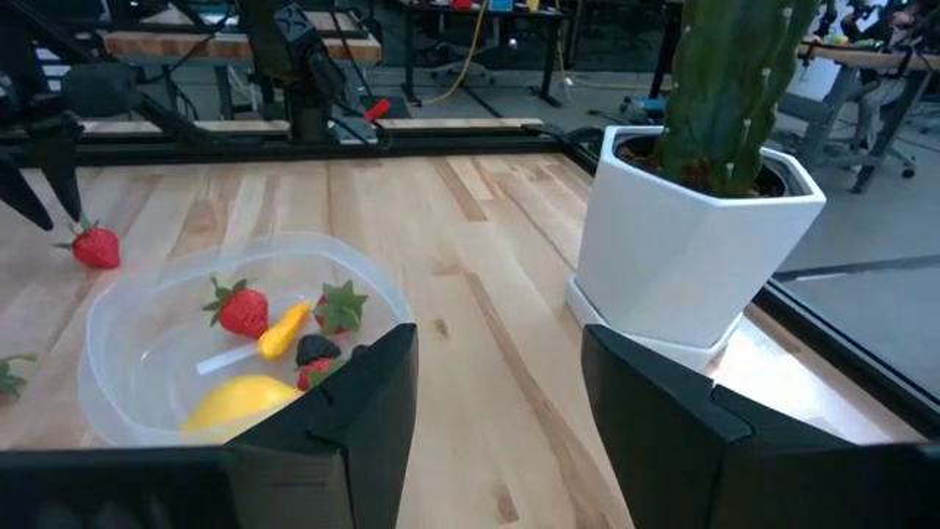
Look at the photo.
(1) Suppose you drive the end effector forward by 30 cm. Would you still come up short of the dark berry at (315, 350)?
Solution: nope
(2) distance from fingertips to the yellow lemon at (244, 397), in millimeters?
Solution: 179 mm in a straight line.
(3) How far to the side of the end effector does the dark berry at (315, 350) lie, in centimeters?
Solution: Something like 10.6 cm left.
